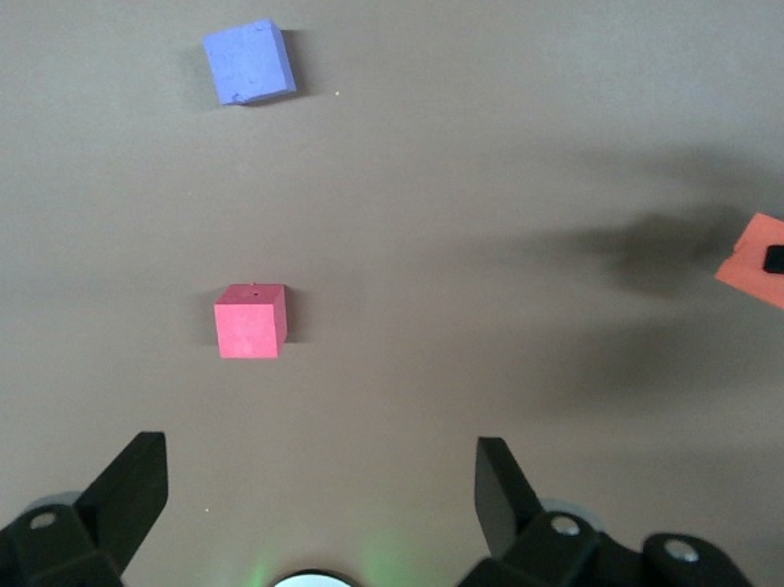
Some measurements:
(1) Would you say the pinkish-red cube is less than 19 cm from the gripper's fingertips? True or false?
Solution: False.
